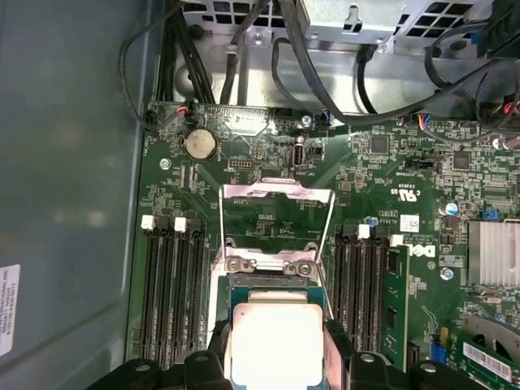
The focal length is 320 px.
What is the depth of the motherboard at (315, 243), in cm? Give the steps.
Real size ≈ 23.6 cm
Edge pixels: (135, 232), (492, 255)
Apparent size = √((492 − 135)² + (255 − 232)²) = 358 px
Depth = focal length × real size / apparent size = 320 × 23.6 / 358 = 21.1 cm
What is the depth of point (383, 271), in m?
0.210
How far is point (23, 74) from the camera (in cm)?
10.5
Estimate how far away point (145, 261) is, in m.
0.213
